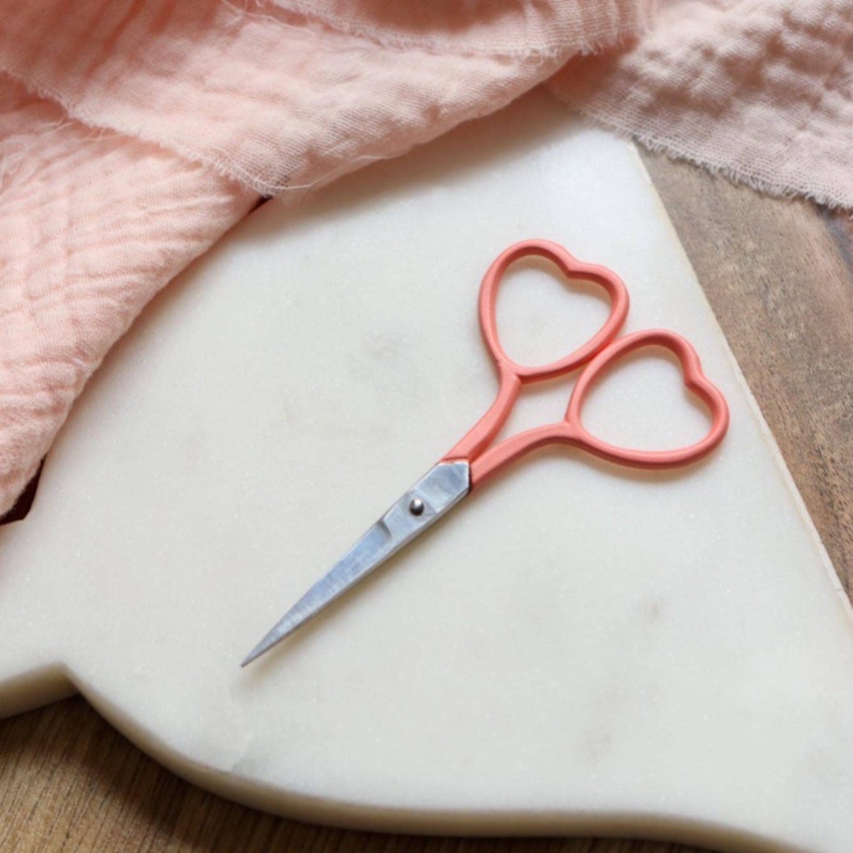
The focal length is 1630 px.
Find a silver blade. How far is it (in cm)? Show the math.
Pixel: (377, 545)
Opposite edges: (241, 664), (467, 465)
Span in the image = √((467 − 241)² + (664 − 465)²) = 301 px
Physical span ≈ 5.1 cm
Depth = focal length × physical span / span in the image = 1630 × 5.1 / 301 = 27.6 cm
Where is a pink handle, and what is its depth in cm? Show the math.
Pixel: (601, 447)
Opposite edges: (471, 462), (711, 383)
Span in the image = √((711 − 471)² + (462 − 383)²) = 253 px
Physical span ≈ 4.4 cm
Depth = focal length × physical span / span in the image = 1630 × 4.4 / 253 = 28.3 cm
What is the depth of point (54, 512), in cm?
28.1
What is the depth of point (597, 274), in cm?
29.4
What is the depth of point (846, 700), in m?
0.272
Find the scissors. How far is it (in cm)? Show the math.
Pixel: (507, 451)
Opposite edges: (245, 659), (671, 332)
Span in the image = √((671 − 245)² + (659 − 332)²) = 537 px
Physical span ≈ 9.3 cm
Depth = focal length × physical span / span in the image = 1630 × 9.3 / 537 = 28.2 cm
